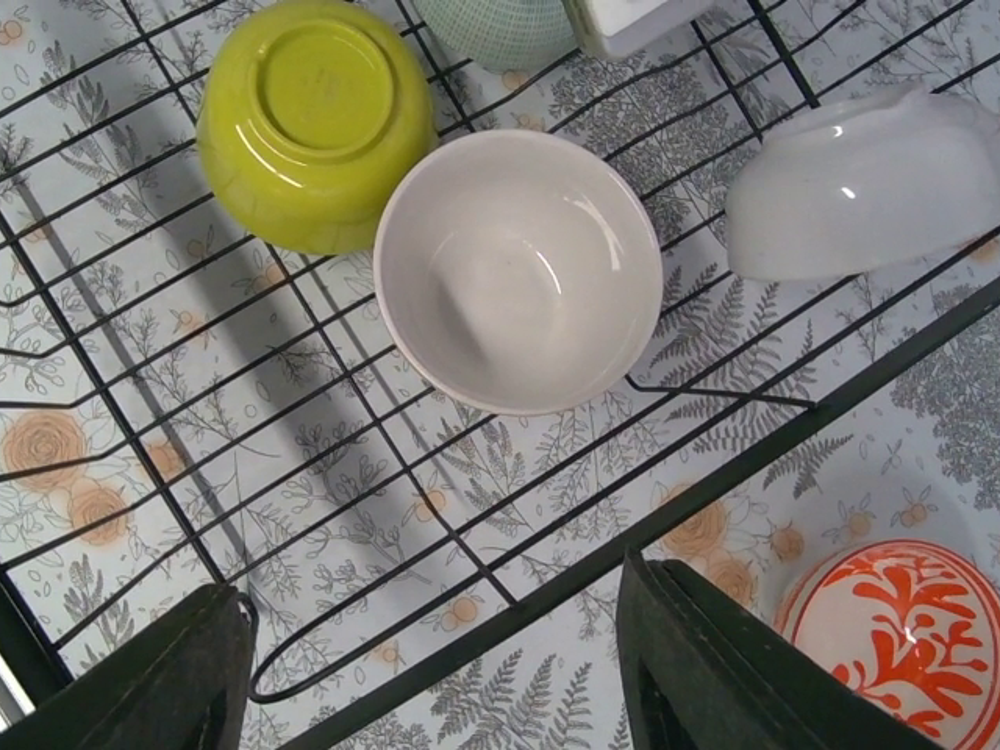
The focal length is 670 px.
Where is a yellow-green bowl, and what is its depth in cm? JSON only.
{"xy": [314, 121], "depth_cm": 27.2}
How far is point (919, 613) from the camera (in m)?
0.341
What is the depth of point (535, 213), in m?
0.300
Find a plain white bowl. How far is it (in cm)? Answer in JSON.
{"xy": [517, 261], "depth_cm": 31.6}
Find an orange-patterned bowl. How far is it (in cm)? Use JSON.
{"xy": [894, 616], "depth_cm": 34.7}
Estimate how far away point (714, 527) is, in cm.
35.8
